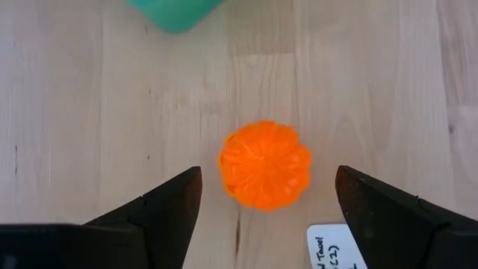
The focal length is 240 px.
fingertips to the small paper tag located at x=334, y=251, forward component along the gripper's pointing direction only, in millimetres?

For the fingertips to be even with the small paper tag located at x=334, y=251, the arm must advance 10mm.

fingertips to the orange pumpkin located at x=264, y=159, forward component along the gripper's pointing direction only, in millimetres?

For the fingertips to be even with the orange pumpkin located at x=264, y=159, the arm must advance 19mm.

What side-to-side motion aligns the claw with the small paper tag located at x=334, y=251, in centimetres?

Taken left-right from the claw, the small paper tag located at x=334, y=251 is located 4.3cm right.

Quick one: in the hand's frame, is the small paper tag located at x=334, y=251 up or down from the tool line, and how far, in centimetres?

The TCP, moving up or down in the end effector's frame to center on the small paper tag located at x=334, y=251, needs to go 5.2cm down.

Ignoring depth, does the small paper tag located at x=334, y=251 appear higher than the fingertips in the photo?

No.

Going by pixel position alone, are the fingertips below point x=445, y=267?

No.

